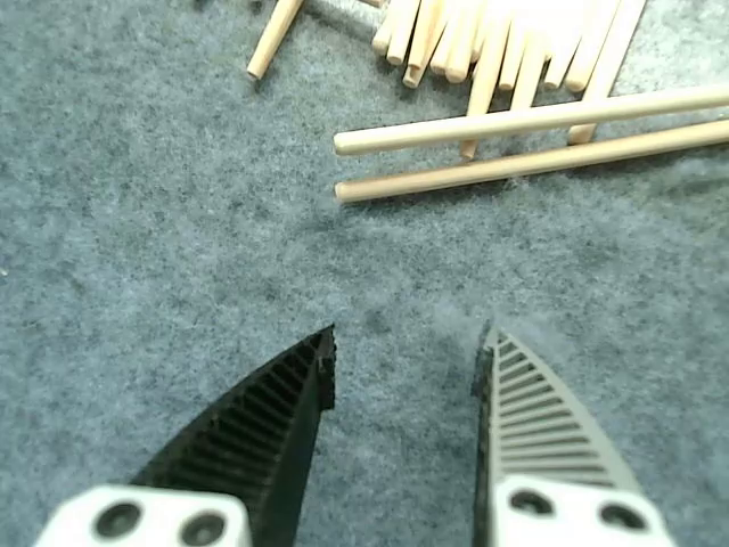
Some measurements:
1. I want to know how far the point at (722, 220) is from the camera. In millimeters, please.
155
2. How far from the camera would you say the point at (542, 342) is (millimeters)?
164
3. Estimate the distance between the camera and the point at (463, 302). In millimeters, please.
173
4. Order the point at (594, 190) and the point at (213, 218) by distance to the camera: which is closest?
point at (594, 190)
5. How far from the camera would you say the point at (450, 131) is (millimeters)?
158
